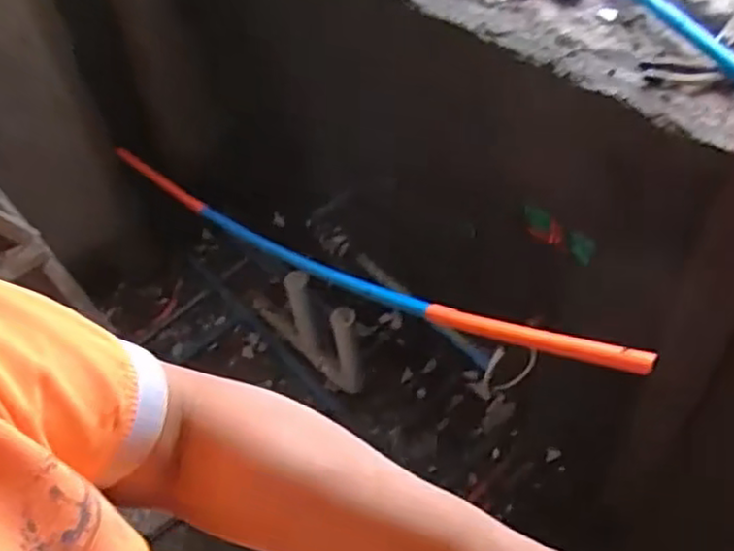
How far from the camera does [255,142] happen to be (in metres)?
1.58

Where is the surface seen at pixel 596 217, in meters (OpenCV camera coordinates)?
(0.348, -0.087, 1.047)

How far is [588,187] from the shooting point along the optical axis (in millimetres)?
1020

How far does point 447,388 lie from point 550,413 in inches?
10.30

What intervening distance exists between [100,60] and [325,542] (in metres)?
1.53

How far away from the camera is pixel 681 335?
1051 millimetres

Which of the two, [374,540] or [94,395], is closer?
[94,395]

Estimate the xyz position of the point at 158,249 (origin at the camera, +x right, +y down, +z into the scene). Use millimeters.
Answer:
(-559, -69, 1854)

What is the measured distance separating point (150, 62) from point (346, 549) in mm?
1439

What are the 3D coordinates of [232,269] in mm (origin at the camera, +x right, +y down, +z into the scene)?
(-353, -17, 1814)

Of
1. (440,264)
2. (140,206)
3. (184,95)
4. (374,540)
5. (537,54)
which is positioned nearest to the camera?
(374,540)

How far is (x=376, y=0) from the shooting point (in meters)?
1.09

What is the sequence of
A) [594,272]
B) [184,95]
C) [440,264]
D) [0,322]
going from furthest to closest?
[184,95] → [440,264] → [594,272] → [0,322]

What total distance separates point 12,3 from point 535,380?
1221mm

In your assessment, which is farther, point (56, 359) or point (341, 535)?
point (341, 535)

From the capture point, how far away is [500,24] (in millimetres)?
971

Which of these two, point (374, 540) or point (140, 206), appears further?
point (140, 206)

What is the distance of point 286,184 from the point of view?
65.31 inches

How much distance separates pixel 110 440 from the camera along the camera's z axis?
0.32 metres

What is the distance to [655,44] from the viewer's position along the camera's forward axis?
2.964ft

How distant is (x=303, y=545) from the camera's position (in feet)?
1.26

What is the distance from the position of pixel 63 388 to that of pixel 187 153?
5.036ft

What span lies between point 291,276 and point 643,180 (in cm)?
83.5
